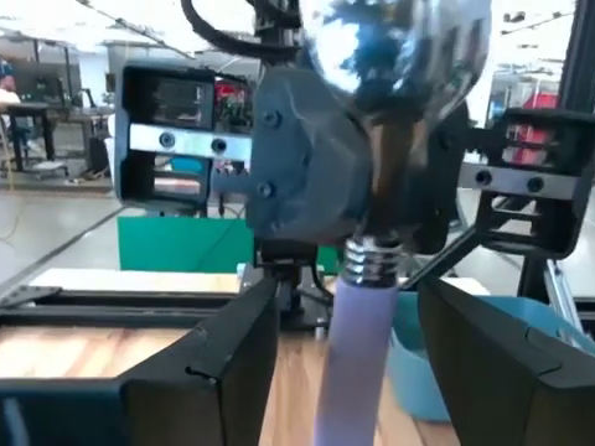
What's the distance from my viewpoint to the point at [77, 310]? ~558 mm.
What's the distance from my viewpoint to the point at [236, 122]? ~162 mm.
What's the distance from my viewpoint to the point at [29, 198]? ~4576 mm.
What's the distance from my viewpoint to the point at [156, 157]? ~166 mm.
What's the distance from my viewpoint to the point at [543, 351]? ~63 mm.
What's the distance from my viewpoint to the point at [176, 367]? ~60 mm.
